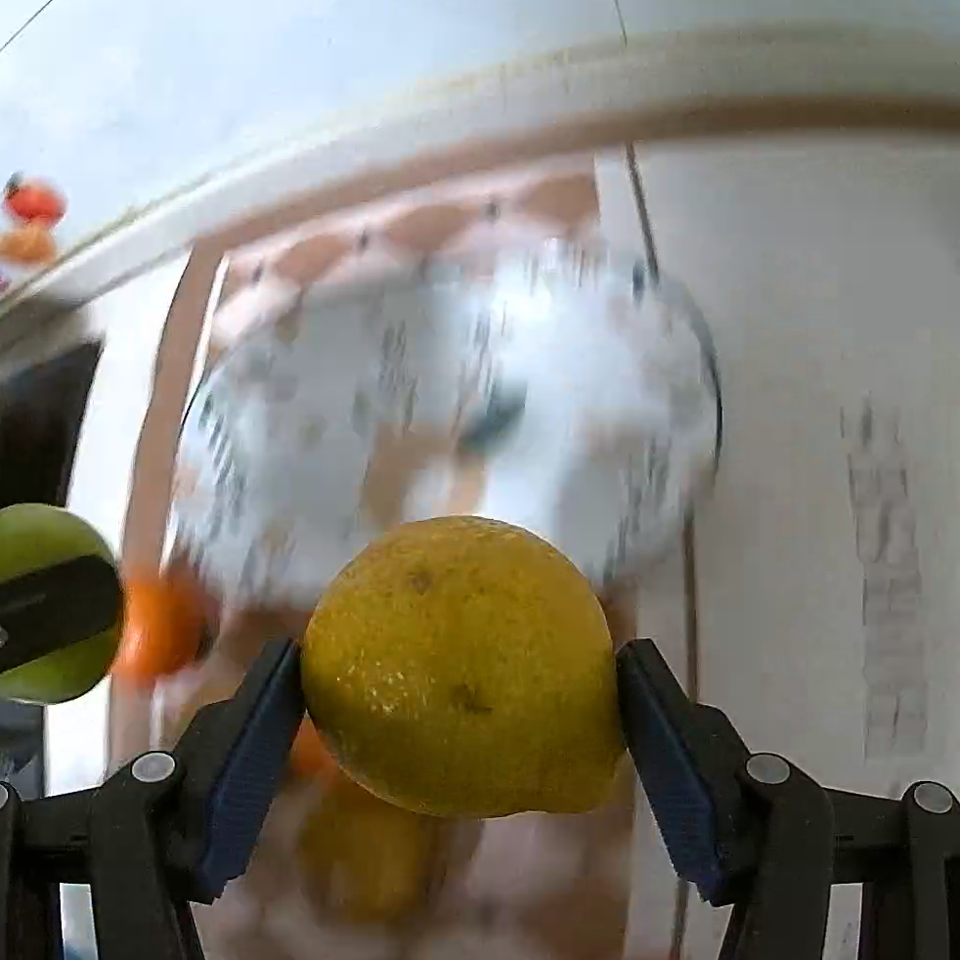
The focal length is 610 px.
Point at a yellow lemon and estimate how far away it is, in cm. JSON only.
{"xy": [459, 650], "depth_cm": 9.5}
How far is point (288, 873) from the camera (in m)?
0.248
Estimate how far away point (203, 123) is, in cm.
31.6
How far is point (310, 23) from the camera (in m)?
0.252
